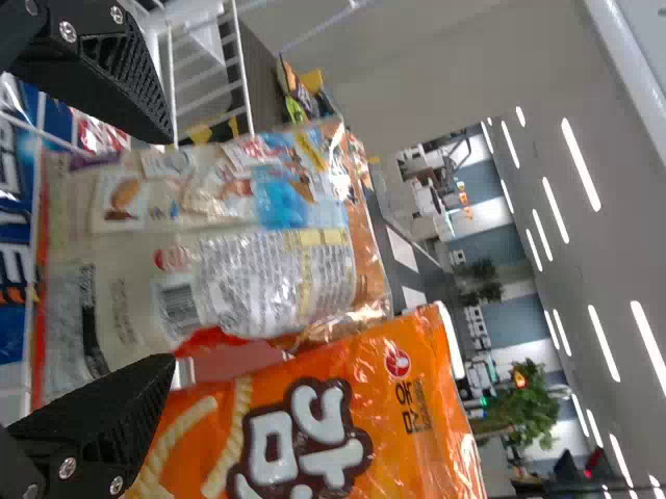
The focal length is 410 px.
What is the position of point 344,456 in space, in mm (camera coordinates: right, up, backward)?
(3, -100, -193)

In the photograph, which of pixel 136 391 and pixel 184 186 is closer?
pixel 136 391

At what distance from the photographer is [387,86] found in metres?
1.614

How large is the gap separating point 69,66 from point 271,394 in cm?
16.5

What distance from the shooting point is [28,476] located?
0.082m

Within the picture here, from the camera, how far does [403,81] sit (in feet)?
5.231

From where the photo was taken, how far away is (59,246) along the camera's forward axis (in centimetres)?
21.9

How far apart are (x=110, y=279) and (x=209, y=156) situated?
0.089 metres

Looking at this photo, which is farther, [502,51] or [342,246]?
[502,51]

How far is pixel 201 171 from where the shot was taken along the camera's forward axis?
23.6 centimetres

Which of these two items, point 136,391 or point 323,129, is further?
point 323,129

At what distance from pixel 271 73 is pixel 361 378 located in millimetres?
1170

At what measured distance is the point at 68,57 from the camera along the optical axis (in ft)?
0.370

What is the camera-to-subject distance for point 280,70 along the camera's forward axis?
123.0 cm

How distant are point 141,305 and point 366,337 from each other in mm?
117

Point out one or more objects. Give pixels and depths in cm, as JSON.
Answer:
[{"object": "orange bag", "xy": [364, 416], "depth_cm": 20.1}, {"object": "beige bag", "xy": [250, 270], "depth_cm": 21.7}]

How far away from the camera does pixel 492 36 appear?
4.752ft

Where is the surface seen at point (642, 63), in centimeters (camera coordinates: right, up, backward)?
(17.0, 10.2, -22.6)
